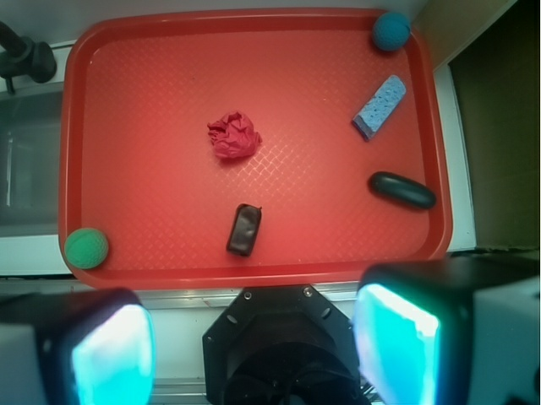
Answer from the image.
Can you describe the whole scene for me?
A red tray with a textured surface is seen from above, with six small objects spread out across it. Parts of a dark gripper with glowing cyan tips show along the bottom edge. A grey basin-like area is on the left and a dark open space is on the right.
Checking: how far is the point at pixel [244, 230] from my camera right now, in mm? Return JSON.
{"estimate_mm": 250}
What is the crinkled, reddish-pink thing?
A crumpled wad, probably paper
Please tell me the depth of the green ball at pixel [86, 248] as seen from the camera. I need it in mm. Return JSON.
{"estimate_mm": 260}
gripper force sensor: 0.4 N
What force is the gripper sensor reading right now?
0.4 N
Say the depth of the red tray at pixel [151, 100]. I need it in mm. Return JSON.
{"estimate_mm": 303}
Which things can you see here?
A red tray holding a blue ball, a green ball, a speckled blue block, a crumpled red piece, a small dark brown block and a dark rounded oblong object.
Please compute the straight-line distance between the point at pixel [244, 230] and the green ball at pixel [86, 248]. I need it in mm. Return JSON.
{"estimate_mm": 153}
